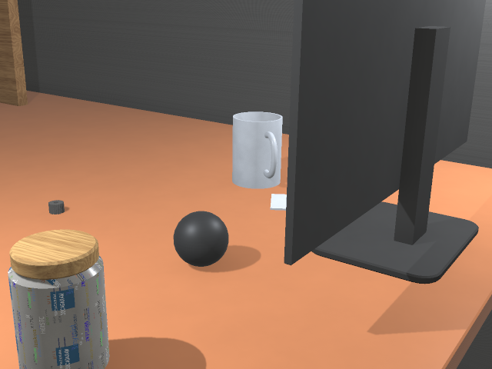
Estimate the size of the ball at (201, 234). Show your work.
True span ≈ 6.5 cm
Opposite edges: (201, 211), (201, 266)
Apparent span = 266 - 211 = 55 px
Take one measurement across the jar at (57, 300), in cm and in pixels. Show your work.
True span ≈ 7.3 cm
Opposite edges: (12, 303), (105, 297)
Apparent span = √((105 - 12)² + (303 - 297)²) = 93 px
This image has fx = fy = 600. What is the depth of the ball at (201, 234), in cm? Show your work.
Distance from the camera = focal length · true span / apparent span = 600 · 6.5 / 55 = 70.9 cm
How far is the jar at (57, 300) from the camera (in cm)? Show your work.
Distance from the camera = focal length · true span / apparent span = 600 · 7.3 / 93 = 47.1 cm
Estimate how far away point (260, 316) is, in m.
0.615
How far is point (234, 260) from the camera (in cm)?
73.9
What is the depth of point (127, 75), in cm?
163.6
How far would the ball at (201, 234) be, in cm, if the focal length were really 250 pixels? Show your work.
Distance from the camera = focal length · true span / apparent span = 250 · 6.5 / 55 = 29.5 cm
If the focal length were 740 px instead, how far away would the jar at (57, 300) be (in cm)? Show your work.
Distance from the camera = focal length · true span / apparent span = 740 · 7.3 / 93 = 58.1 cm
